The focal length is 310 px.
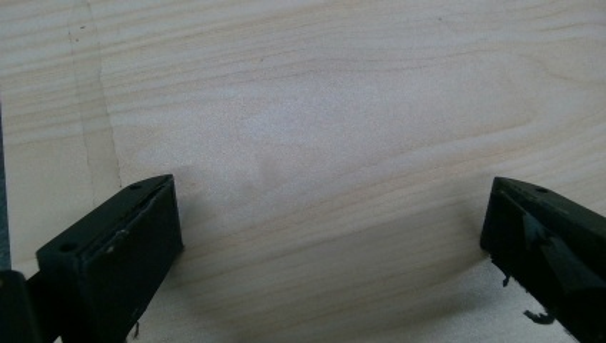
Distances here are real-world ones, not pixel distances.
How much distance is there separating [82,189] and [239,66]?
6.6 cm

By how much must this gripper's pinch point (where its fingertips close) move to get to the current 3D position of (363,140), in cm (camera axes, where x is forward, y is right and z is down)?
(-1.0, 1.1, -1.8)

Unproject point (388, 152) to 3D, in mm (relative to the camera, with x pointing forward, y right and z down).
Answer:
(103, 28, -7)

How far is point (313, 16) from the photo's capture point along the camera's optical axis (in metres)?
0.111

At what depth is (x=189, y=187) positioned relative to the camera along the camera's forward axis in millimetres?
101

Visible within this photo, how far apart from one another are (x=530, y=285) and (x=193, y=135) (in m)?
0.103

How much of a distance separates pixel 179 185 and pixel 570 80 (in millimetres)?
138

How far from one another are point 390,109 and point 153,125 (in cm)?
8.1

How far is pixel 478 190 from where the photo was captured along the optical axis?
0.101 m

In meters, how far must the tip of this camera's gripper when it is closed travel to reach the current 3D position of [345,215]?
0.016

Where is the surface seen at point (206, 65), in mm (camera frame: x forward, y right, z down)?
(109, -34, -38)

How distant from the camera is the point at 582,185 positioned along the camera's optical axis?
0.101m

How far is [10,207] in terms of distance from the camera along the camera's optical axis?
100 mm

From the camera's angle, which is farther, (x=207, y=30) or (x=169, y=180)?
(x=207, y=30)

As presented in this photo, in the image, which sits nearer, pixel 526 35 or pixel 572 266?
pixel 572 266

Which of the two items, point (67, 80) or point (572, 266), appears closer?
point (572, 266)

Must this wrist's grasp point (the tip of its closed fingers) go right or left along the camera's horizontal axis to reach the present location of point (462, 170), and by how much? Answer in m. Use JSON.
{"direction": "right", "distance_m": 0.043}

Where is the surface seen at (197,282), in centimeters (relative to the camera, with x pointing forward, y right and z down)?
(9.6, -3.3, 3.4)

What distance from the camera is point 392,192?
10.1 centimetres

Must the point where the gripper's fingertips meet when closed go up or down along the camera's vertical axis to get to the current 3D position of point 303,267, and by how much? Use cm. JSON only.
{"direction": "down", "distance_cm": 2.3}

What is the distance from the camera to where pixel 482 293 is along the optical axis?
95mm

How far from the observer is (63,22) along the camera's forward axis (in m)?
0.112

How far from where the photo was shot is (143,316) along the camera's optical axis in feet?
0.283

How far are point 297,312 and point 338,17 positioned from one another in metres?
0.101

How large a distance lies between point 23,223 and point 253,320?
0.081m
